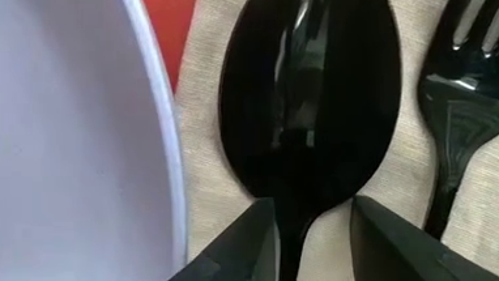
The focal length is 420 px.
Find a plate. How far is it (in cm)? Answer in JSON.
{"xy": [8, 86], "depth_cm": 12.0}
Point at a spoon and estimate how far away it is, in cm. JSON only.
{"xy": [310, 89], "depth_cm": 10.1}
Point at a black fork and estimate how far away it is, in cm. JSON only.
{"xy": [476, 79], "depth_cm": 10.2}
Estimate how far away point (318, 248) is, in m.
0.12
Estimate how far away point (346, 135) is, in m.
0.10
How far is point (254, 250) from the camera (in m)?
0.07
